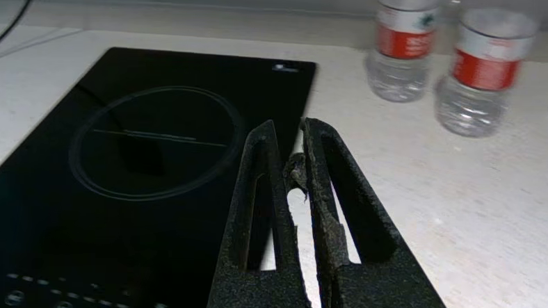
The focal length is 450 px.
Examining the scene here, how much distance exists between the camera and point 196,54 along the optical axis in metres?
0.629

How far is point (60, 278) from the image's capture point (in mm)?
376

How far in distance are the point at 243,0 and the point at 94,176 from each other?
1.087 feet

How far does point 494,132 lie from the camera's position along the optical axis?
485 millimetres

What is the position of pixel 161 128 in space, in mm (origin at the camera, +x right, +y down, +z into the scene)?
(-129, -29, 514)

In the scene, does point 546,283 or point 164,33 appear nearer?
point 546,283

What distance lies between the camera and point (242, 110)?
53.1cm

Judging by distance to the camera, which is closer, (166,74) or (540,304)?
(540,304)

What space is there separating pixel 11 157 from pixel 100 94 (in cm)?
13.2

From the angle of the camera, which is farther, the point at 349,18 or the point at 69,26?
the point at 69,26

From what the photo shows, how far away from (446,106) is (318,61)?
190mm

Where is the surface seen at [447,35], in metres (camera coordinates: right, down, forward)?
(0.222, -0.151, 0.576)

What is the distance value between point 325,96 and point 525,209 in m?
0.248

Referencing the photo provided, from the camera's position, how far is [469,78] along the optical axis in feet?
1.452

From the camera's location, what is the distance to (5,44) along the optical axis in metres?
0.686

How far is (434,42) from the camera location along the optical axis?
1.893ft

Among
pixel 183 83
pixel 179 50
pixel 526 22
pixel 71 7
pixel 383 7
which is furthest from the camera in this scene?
pixel 71 7

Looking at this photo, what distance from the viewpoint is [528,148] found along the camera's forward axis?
0.466 m

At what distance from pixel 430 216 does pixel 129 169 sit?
30.1 cm

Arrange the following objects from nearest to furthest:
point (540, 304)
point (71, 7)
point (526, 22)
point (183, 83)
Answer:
1. point (540, 304)
2. point (526, 22)
3. point (183, 83)
4. point (71, 7)

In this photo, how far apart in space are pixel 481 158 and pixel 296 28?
307mm

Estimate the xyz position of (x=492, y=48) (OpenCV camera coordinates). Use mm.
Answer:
(201, -97, 415)

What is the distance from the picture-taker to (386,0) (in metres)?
0.469
